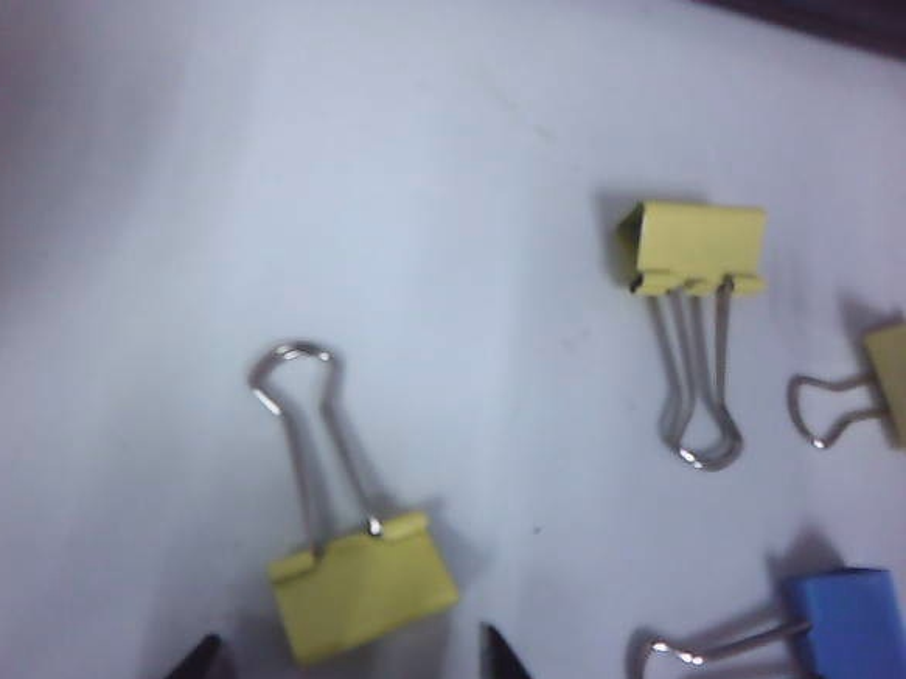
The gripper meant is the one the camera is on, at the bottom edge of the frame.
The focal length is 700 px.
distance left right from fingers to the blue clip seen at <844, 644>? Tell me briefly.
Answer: It's 7.7 centimeters right.
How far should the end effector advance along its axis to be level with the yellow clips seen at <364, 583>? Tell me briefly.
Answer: 1.0 centimeters forward.
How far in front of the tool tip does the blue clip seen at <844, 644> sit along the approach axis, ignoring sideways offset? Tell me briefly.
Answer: Still 1.5 centimeters.
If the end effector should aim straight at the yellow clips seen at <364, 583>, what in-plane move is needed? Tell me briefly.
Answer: 0.1 centimeters right and 0.3 centimeters up, then it's aligned.
